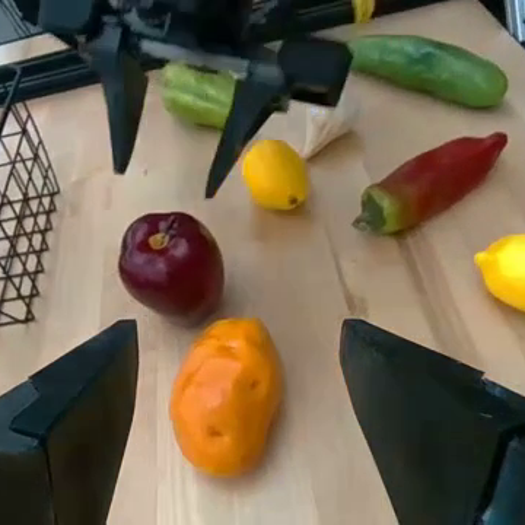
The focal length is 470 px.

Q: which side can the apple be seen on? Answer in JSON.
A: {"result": "left"}
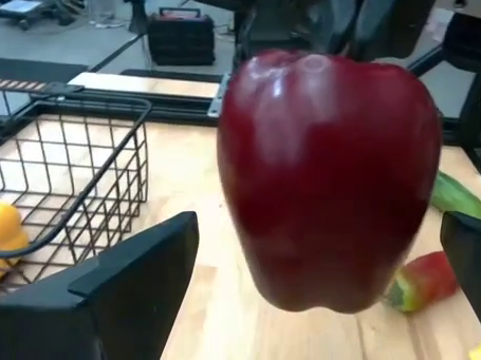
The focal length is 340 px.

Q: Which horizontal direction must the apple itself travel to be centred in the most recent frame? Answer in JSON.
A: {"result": "left"}
